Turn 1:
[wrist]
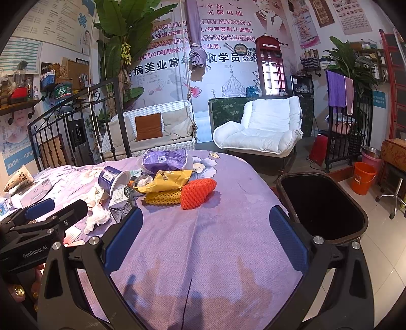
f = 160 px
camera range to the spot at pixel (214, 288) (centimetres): 14
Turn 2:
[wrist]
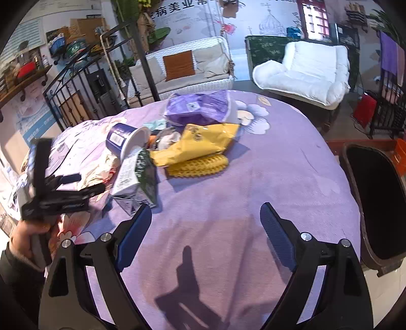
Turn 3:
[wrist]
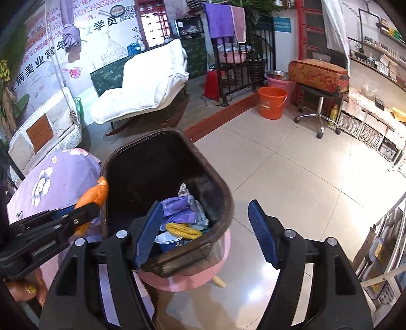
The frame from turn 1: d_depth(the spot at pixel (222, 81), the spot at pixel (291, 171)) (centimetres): 105
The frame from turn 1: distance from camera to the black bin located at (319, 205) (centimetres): 42
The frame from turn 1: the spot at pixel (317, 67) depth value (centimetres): 175
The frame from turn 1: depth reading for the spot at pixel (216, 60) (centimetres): 226
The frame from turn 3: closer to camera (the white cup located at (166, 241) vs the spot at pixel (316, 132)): white cup located at (166, 241)
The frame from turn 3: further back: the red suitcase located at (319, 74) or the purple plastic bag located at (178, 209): red suitcase
